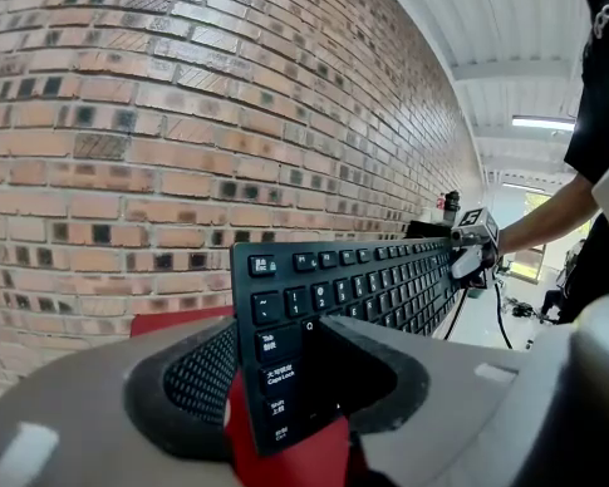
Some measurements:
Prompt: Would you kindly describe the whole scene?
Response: A black keyboard is held up at its near end by a gripper, while a person's arm reaches in at its far end with another device. A brick wall runs along the left side, and a white ceiling with lights is visible at the upper right.

Prompt: Which is closest to the camera between the keyboard seen at [347, 286] and the spot at pixel [216, 197]?
Response: keyboard seen at [347, 286]

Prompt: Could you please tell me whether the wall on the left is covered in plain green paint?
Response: No, it isn't.

Prompt: Tell me how far it is between the spot at pixel [361, 99] and the keyboard seen at [347, 286]. Use inches. Just the number.
Response: 30.5

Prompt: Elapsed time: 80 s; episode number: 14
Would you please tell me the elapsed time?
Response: 80 s

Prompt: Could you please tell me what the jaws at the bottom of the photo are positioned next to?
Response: The jaws are at the near end of a black keyboard.

